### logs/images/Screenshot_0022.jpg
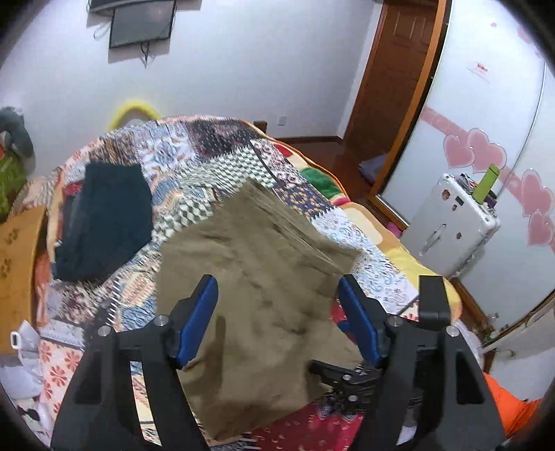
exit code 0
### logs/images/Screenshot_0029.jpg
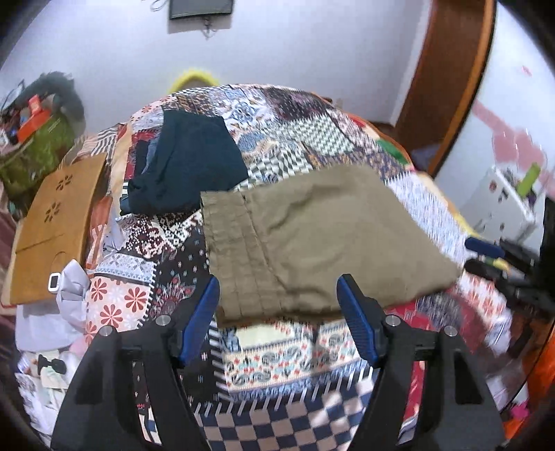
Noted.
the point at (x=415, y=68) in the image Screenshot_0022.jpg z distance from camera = 1243 mm
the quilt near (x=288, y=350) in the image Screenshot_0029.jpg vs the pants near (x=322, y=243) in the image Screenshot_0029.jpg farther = The pants
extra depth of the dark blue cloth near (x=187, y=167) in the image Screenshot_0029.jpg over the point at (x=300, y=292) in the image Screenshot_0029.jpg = 233 mm
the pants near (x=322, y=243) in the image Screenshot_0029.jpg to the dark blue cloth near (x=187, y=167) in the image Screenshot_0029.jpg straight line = 341 mm
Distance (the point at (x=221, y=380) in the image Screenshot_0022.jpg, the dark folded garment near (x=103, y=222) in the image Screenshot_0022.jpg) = 409 mm
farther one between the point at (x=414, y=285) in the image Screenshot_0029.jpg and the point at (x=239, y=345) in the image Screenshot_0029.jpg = The point at (x=414, y=285) in the image Screenshot_0029.jpg
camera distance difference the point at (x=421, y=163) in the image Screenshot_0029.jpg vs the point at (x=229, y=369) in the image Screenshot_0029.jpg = 1338 mm
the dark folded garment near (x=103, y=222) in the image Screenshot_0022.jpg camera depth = 348 mm
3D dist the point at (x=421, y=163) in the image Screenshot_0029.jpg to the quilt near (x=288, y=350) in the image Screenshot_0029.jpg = 1908 mm
